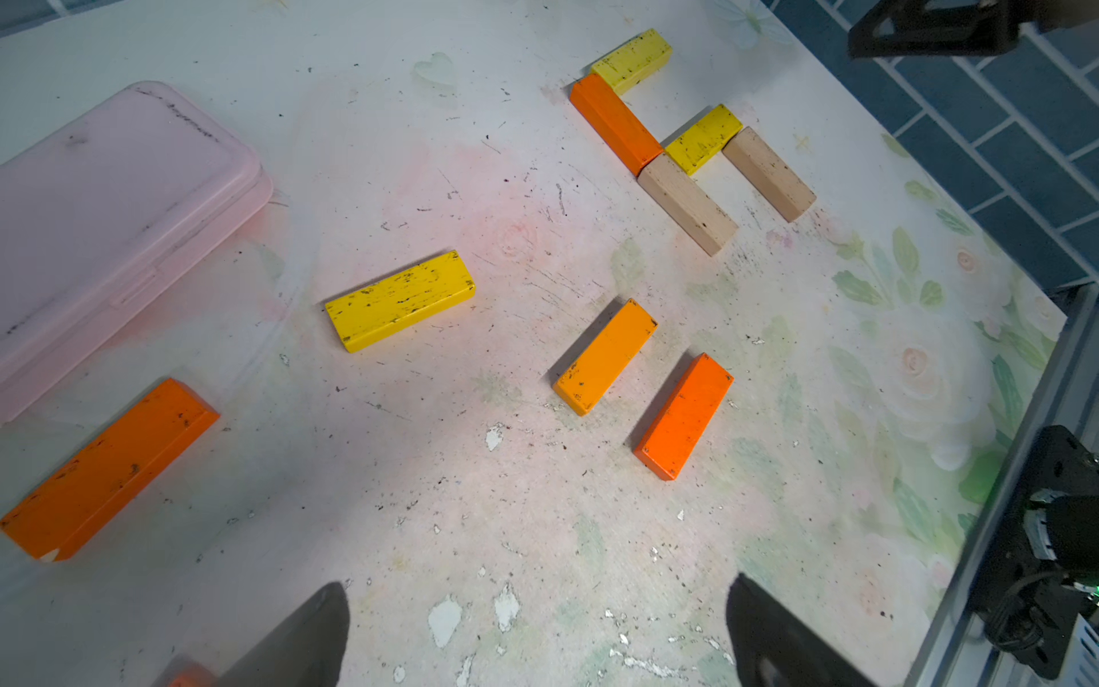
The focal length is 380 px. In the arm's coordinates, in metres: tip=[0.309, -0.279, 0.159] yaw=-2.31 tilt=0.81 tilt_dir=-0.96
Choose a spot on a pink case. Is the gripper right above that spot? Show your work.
Pink case: at (106, 226)
Where the gripper would land: (485, 535)
Offset right in the picture ≈ -0.208 m
Offset up in the picture ≈ 0.150 m
Picture right, in the arm's axes = (cos(yaw), sin(yaw)) = (cos(-2.31), sin(-2.31)) = (-0.674, -0.739)
Picture up, in the arm's axes = (-sin(yaw), cos(yaw)) = (0.739, -0.674)
Move = offset right * picture right + offset up * picture up = -0.208 * (-0.674, -0.739) + 0.150 * (0.739, -0.674) = (0.251, 0.053) m
Goal = tip + move = (0.309, -0.279) + (0.251, 0.053) = (0.560, -0.226) m
Distance to move = sqrt(0.251^2 + 0.053^2) = 0.257 m
Lined up (within 0.02 m)? 0.257 >= 0.02, so no
